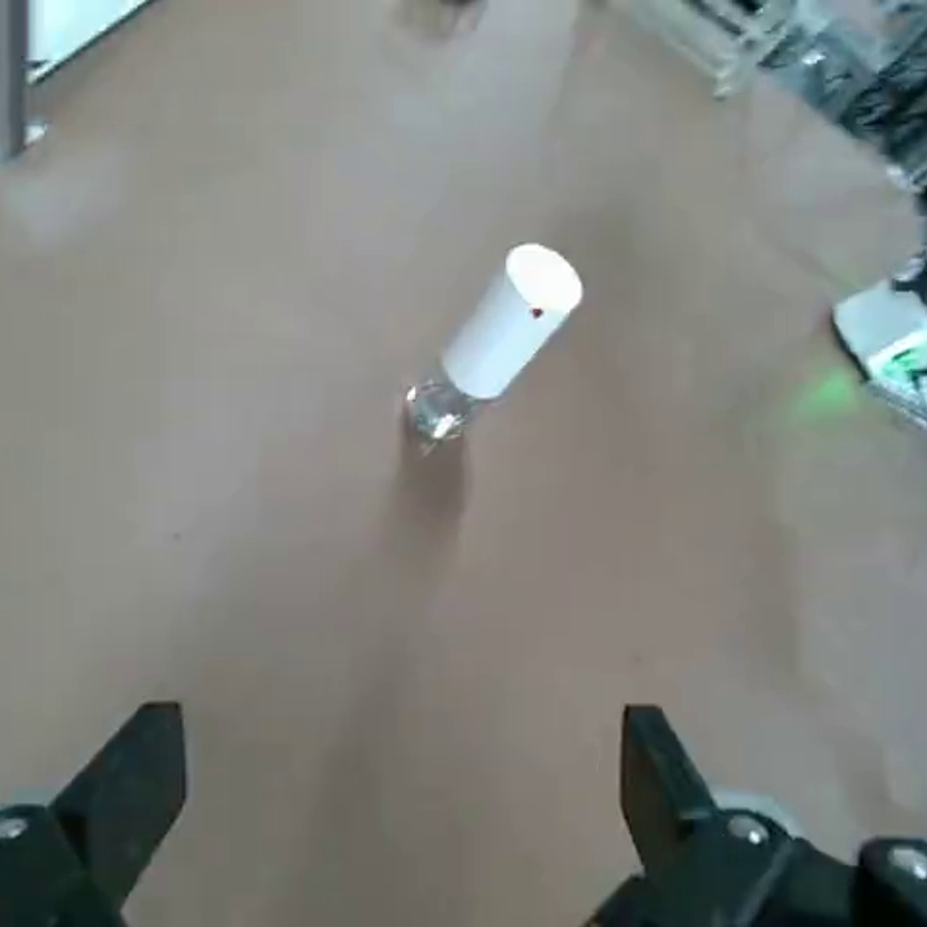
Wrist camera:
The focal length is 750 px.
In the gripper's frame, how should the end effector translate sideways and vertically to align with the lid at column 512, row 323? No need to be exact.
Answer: Go 5 cm right and 11 cm up.
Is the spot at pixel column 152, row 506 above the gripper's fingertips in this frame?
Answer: Yes.
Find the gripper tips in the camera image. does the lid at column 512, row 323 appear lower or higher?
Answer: In the camera image, the lid at column 512, row 323 appears higher than the gripper tips.
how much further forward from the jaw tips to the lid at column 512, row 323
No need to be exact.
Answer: The lid at column 512, row 323: 39 cm.
